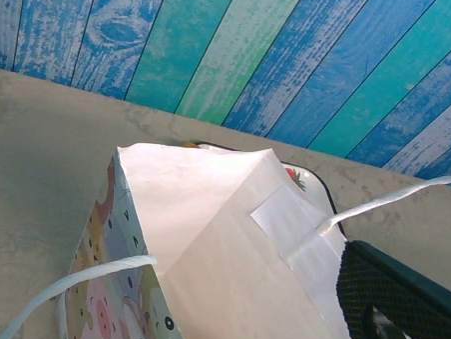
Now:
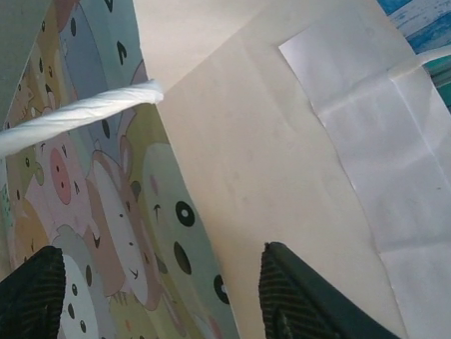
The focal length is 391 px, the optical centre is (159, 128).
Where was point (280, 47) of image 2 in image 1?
[252, 215]
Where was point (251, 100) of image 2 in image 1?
[243, 252]
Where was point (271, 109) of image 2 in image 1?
[257, 259]
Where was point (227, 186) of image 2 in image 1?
[241, 325]
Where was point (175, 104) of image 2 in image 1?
[193, 258]
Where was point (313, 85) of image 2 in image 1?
[278, 240]
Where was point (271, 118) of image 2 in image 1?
[259, 266]
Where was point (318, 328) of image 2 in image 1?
on the gripper
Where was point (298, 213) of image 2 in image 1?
out of view
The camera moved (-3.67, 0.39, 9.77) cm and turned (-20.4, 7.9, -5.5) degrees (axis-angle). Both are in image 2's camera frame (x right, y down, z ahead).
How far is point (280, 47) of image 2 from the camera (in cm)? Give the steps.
In image 1: (252, 215)
Lens distortion: small
With the camera's turn undone = (252, 215) rotated by (20.4, -7.9, 5.5) degrees = (193, 79)
Parallax in x = 193 - 280 = -87 px
Pixels from centre = 193 - 159 = 34 px
Depth = (focal length × move right - pixels from centre × move ahead) / parallax = (391 × (-3.67) - 34 × 9.77) / (-87) = (-1434.97 - 332.18) / (-87) = -1767.15 / (-87) = 20.3 cm
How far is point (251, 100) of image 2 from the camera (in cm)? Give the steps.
In image 1: (243, 252)
Lens distortion: small
With the camera's turn undone = (243, 252) rotated by (20.4, -7.9, 5.5) degrees = (180, 112)
Parallax in x = 180 - 251 = -71 px
Pixels from centre = 180 - 159 = 21 px
Depth = (focal length × move right - pixels from centre × move ahead) / parallax = (391 × (-3.67) - 21 × 9.77) / (-71) = (-1434.97 - 205.17) / (-71) = -1640.14 / (-71) = 23.1 cm
